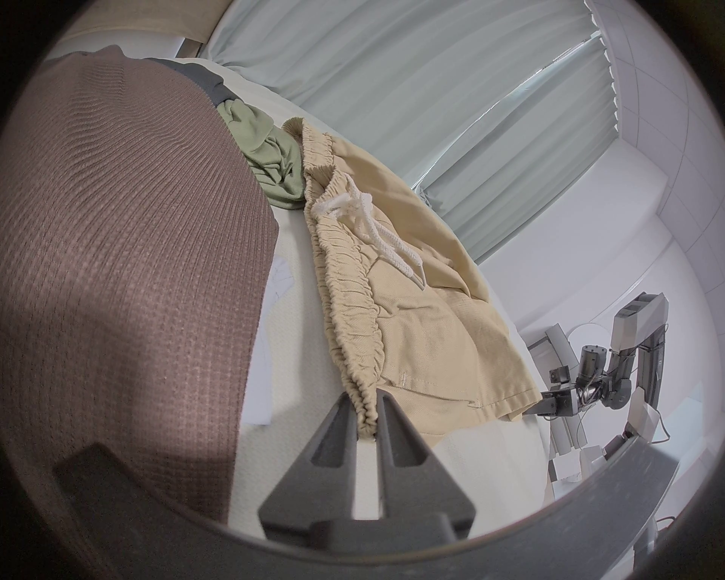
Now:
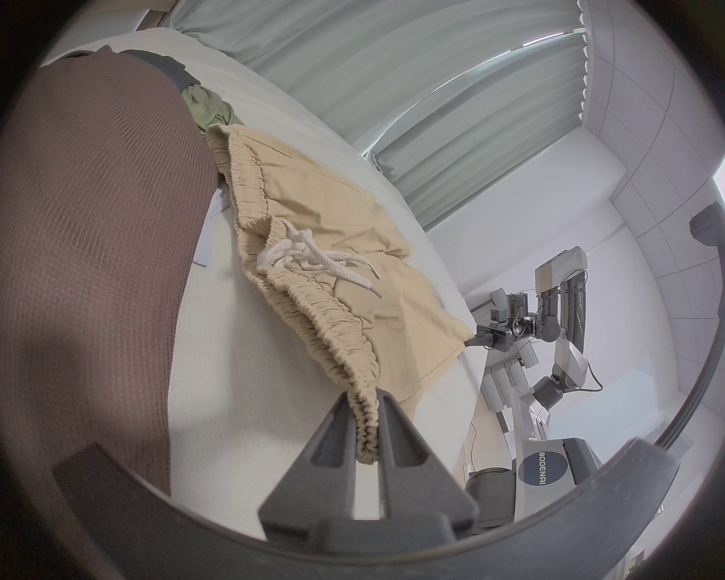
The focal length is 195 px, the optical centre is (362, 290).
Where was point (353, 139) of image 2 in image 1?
[402, 174]
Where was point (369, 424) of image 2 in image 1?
on the gripper
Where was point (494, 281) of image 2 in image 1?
[548, 316]
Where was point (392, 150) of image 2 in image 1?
[440, 184]
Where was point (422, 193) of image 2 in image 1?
[471, 227]
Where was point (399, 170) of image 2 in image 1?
[448, 204]
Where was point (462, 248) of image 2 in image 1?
[515, 282]
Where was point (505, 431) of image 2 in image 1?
[553, 480]
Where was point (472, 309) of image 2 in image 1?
[529, 347]
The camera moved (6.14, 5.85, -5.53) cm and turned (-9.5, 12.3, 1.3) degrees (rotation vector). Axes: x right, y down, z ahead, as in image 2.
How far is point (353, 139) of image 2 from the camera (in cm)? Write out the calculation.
Same point in image 1: (402, 174)
Lens distortion: too large to triangulate
Depth by eye ≈ 109.8 cm
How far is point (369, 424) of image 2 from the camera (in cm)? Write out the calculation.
Same point in image 1: it moves with the camera, so can't triangulate
Depth by eye ≈ 6.3 cm
